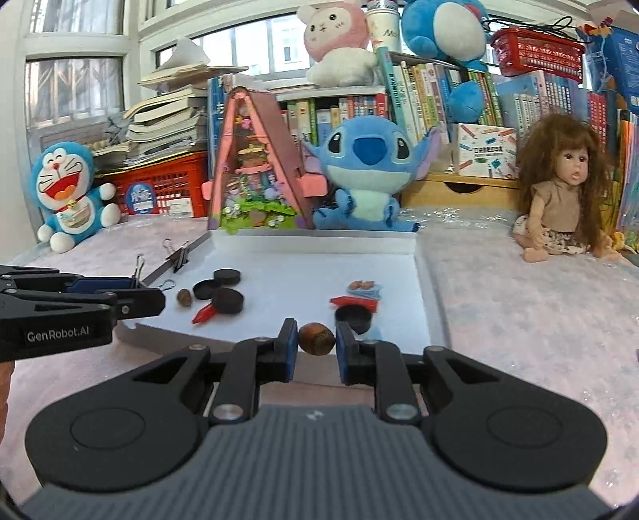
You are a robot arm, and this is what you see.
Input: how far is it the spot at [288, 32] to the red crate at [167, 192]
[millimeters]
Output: Somewhere around 575 mm.
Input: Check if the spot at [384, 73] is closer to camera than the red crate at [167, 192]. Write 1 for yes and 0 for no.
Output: 1
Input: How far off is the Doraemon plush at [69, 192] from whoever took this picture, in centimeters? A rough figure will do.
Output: 48 cm or so.
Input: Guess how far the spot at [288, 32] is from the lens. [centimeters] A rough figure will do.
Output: 69 cm or so.
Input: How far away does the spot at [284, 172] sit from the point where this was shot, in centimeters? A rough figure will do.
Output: Roughly 43 cm from the viewpoint.
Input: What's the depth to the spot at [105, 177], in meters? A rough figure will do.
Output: I'd say 0.58 m.
